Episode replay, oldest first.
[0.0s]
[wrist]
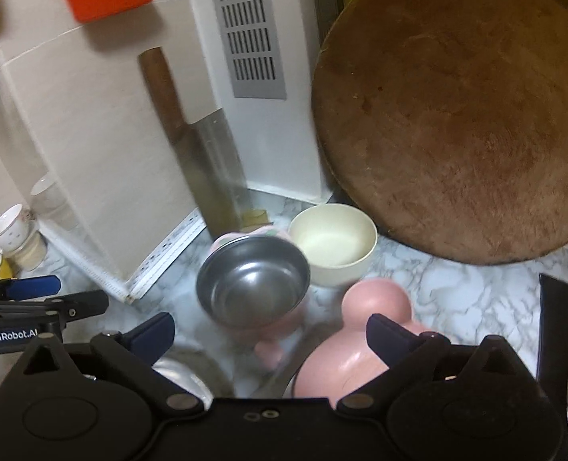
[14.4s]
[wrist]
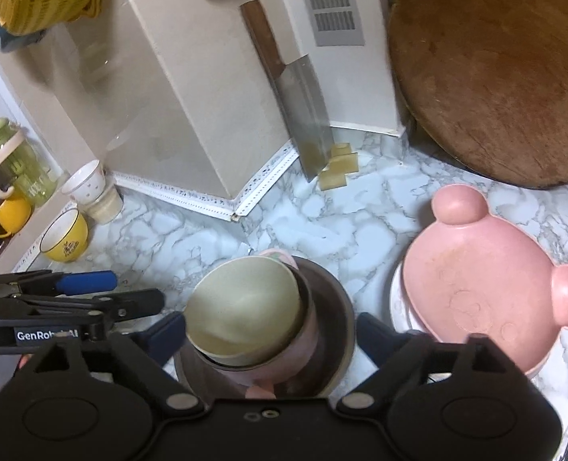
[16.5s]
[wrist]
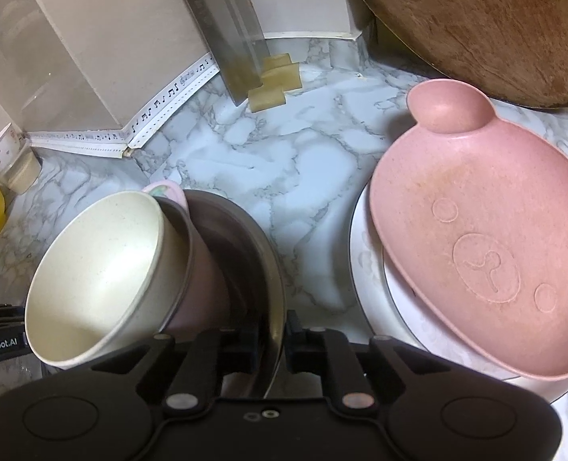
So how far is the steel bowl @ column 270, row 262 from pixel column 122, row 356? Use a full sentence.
The distance separating the steel bowl @ column 270, row 262 and pixel column 122, row 356 is roughly 81 mm.
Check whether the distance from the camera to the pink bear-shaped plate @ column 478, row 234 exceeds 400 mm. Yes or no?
No.
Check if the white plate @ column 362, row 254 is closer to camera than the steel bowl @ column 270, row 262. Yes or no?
No.
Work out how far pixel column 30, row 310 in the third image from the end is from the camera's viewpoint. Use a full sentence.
Pixel column 30, row 310 in the third image from the end has a depth from the camera of 127 mm.
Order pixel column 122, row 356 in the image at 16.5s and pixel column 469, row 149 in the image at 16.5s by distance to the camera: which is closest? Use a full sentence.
Comparing pixel column 122, row 356 in the image at 16.5s and pixel column 469, row 149 in the image at 16.5s, the smaller distance from the camera belongs to pixel column 122, row 356 in the image at 16.5s.
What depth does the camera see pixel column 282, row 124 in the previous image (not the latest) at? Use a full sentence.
Along the camera's viewing axis, pixel column 282, row 124 in the previous image (not the latest) is 443 mm out.
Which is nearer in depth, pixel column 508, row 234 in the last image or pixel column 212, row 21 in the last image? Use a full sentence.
Of pixel column 508, row 234 in the last image and pixel column 212, row 21 in the last image, nearest the camera position is pixel column 508, row 234 in the last image.
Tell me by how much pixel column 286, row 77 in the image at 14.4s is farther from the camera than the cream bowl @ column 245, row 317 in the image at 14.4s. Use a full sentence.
Taking the cream bowl @ column 245, row 317 in the image at 14.4s as the reference, pixel column 286, row 77 in the image at 14.4s is farther away by 82 mm.
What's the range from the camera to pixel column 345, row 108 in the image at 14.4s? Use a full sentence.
The distance between the lens and pixel column 345, row 108 in the image at 14.4s is 471 mm.
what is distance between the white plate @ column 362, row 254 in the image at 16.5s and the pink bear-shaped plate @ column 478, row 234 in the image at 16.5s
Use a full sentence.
The estimated distance from the pink bear-shaped plate @ column 478, row 234 in the image at 16.5s to the white plate @ column 362, row 254 in the image at 16.5s is 86 mm.
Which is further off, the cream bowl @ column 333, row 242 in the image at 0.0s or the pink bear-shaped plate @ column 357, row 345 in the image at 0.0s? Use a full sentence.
Of the cream bowl @ column 333, row 242 in the image at 0.0s and the pink bear-shaped plate @ column 357, row 345 in the image at 0.0s, the one with the larger depth is the cream bowl.
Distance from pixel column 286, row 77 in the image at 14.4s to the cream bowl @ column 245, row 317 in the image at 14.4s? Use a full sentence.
In the real scene, the cream bowl @ column 245, row 317 in the image at 14.4s and pixel column 286, row 77 in the image at 14.4s are separated by 324 mm, point to point.
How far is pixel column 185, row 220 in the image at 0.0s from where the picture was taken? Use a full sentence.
The distance from the camera to pixel column 185, row 220 in the image at 0.0s is 403 mm.
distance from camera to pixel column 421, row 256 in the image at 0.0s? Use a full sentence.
The camera is separated from pixel column 421, row 256 in the image at 0.0s by 396 mm.
